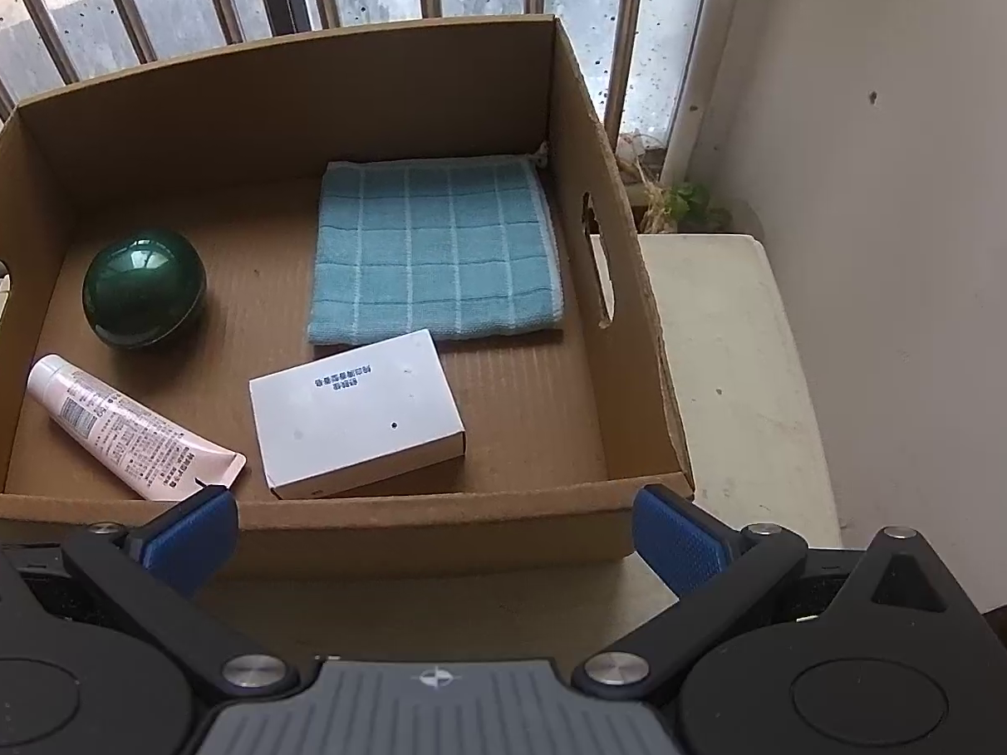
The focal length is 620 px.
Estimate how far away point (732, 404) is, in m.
0.31
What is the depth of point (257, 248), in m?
0.37
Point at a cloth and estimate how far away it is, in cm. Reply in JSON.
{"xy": [448, 246], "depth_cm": 35.1}
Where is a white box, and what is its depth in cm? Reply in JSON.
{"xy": [365, 414], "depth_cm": 27.7}
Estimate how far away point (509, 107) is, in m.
0.35
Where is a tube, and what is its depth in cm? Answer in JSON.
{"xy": [139, 444], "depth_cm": 29.0}
